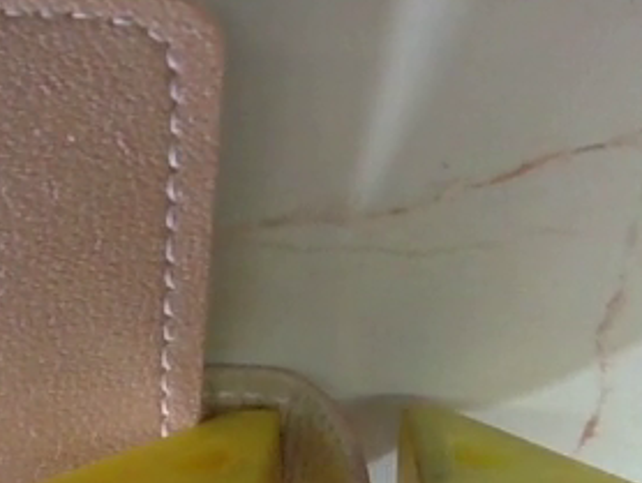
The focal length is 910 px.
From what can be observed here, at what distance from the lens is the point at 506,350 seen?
92 millimetres

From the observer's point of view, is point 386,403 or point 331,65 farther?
point 386,403

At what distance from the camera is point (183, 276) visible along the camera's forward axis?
0.079 m

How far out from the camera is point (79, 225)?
7.5 cm

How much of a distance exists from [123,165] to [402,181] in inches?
0.96

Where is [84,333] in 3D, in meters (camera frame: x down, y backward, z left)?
(0.008, -0.080, 0.021)

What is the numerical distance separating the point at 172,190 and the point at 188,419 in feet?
0.078

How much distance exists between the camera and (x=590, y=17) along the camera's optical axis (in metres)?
0.073

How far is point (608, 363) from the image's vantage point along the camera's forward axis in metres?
0.094

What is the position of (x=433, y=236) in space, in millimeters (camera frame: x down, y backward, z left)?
(-1, -84, -10)

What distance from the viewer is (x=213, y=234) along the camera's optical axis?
0.083 metres

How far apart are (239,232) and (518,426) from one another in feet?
0.125

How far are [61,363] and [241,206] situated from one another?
0.069 feet

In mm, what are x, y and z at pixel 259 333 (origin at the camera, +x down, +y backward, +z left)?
(9, -89, 6)

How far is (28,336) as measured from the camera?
80 mm

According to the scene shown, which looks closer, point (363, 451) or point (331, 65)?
point (331, 65)

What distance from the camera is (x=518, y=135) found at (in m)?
0.079

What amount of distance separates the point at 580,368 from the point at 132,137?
0.052m

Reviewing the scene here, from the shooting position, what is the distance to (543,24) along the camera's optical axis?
7.3cm
